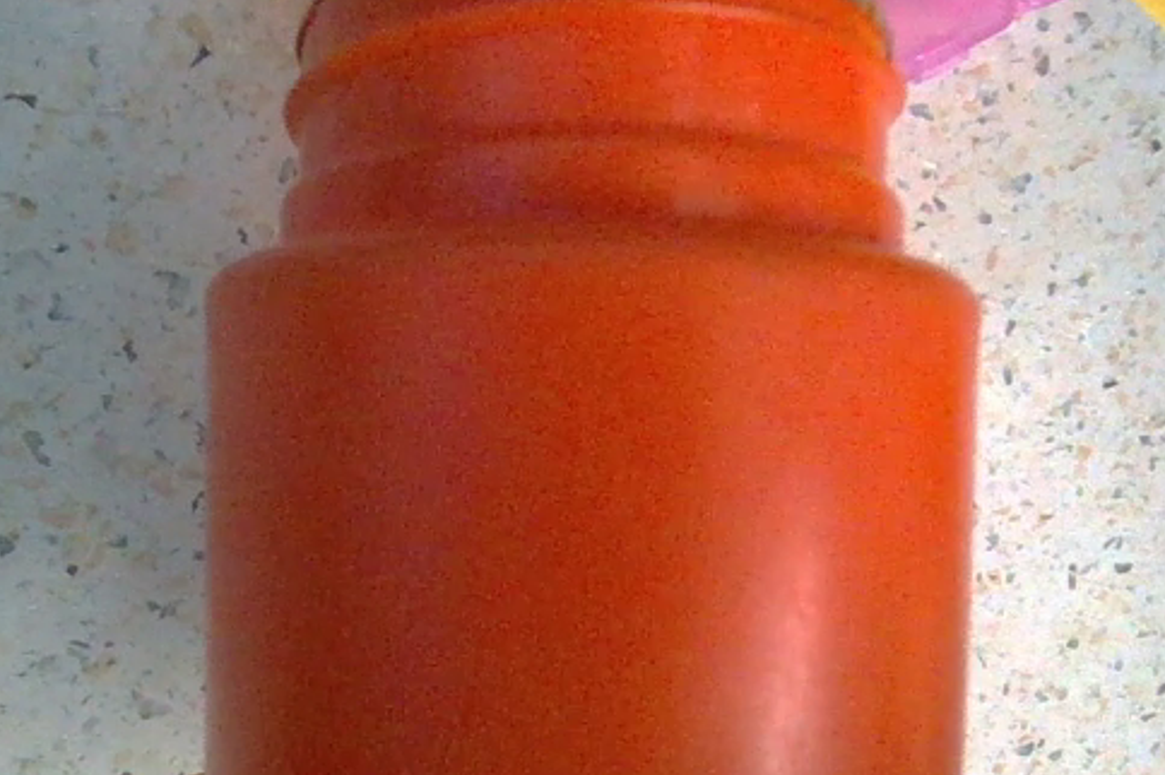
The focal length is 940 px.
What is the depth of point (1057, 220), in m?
0.155
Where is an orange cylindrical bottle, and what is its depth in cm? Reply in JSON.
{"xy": [581, 610], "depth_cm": 4.6}
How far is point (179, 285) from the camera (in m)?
0.122
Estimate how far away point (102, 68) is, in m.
0.114
